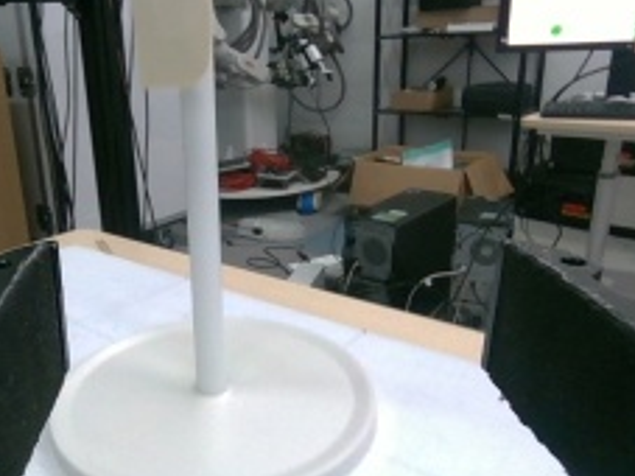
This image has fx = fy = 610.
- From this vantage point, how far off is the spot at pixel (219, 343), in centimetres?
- 37.6 centimetres.
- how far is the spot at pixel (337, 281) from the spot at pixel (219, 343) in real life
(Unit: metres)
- 1.693 metres.
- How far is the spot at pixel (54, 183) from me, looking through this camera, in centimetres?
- 133.0 centimetres.
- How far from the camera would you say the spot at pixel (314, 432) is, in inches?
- 13.8 inches.
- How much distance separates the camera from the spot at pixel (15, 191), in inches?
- 77.6 inches.
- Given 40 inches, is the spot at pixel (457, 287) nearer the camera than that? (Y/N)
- N.
